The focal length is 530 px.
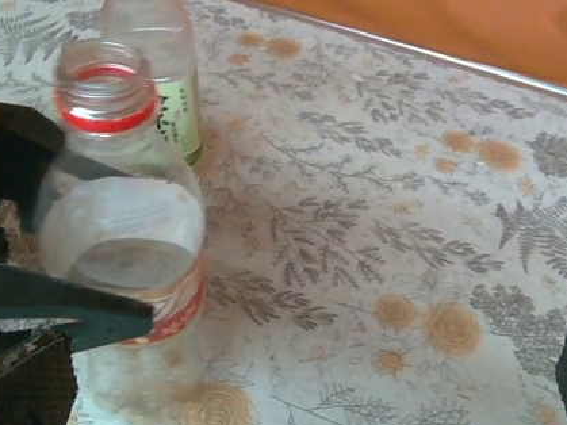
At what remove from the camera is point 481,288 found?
0.396 metres

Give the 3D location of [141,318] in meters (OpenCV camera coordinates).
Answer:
(-0.054, 0.040, 0.206)

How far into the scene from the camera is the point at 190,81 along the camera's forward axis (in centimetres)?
36.6

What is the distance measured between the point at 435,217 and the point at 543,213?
0.097 metres

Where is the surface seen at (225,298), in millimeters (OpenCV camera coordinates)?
(-41, 61, 386)

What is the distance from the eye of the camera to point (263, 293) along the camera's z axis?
0.390 m

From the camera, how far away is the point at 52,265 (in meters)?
0.209

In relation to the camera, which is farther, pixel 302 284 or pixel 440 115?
pixel 440 115

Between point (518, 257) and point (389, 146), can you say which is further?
point (389, 146)

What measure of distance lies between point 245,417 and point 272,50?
395 mm

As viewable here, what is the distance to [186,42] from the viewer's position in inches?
13.84

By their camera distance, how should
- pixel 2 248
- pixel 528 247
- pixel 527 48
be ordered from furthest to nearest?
pixel 527 48
pixel 528 247
pixel 2 248

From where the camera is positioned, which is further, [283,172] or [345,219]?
[283,172]

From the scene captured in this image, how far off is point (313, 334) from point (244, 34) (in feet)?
1.233

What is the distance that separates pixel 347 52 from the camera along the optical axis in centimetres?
58.6

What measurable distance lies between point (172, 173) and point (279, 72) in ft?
1.227

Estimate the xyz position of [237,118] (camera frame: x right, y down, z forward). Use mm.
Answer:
(-44, -91, 508)

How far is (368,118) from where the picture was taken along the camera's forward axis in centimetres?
51.4

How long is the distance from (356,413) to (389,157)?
23.4cm

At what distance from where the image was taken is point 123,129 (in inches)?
7.02

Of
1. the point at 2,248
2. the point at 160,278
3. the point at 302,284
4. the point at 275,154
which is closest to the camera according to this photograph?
the point at 160,278

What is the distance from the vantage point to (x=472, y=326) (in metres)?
0.376

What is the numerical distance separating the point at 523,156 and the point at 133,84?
1.379ft
